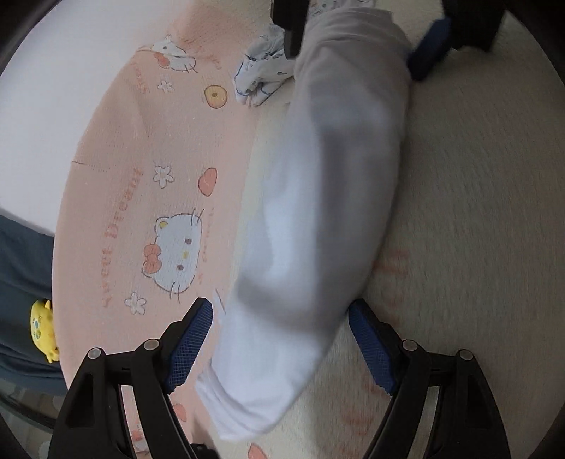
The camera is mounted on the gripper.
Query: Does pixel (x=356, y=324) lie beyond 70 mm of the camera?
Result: Yes.
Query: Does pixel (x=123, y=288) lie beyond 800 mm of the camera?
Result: No.
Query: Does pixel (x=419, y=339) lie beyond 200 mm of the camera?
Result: No.
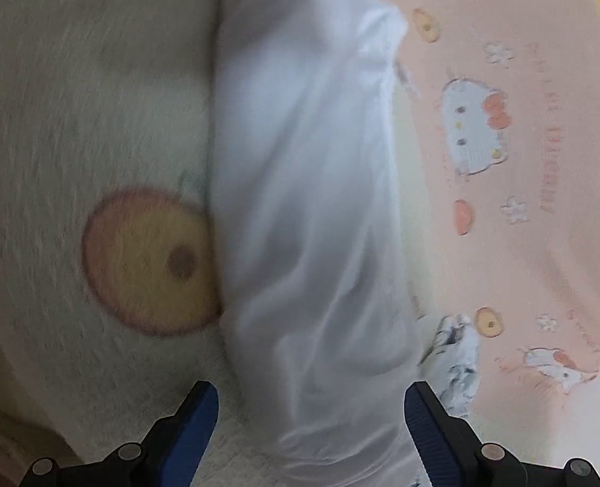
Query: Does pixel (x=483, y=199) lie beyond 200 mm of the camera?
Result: Yes.
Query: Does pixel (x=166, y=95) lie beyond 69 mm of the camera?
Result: Yes.
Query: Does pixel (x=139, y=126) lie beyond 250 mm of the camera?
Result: No.
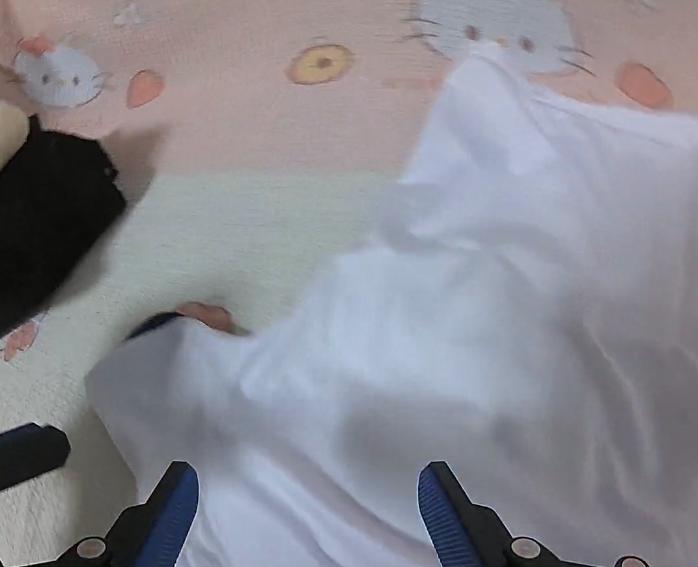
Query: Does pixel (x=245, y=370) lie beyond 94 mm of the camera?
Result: Yes.
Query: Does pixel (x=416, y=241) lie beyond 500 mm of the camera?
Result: No.
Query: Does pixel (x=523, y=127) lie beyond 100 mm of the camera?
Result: Yes.
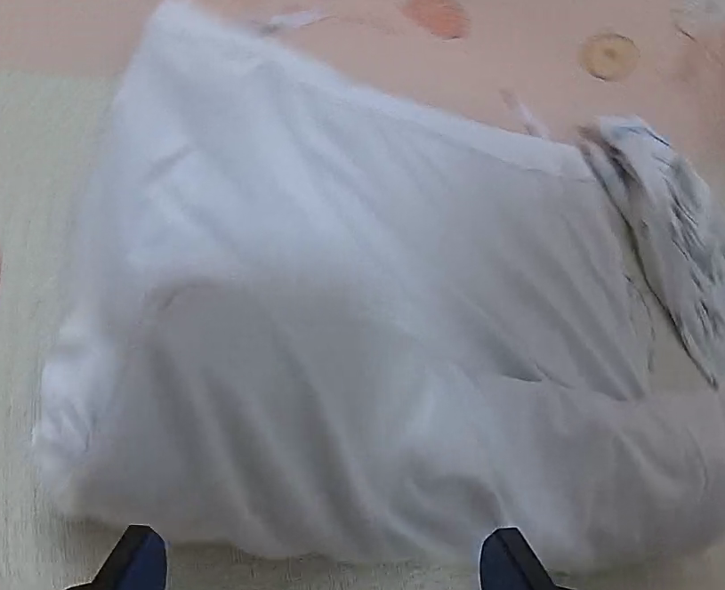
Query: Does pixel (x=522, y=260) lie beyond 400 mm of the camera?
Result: No.
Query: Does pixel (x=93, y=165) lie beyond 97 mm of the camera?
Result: Yes.
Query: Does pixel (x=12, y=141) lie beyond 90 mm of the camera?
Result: Yes.
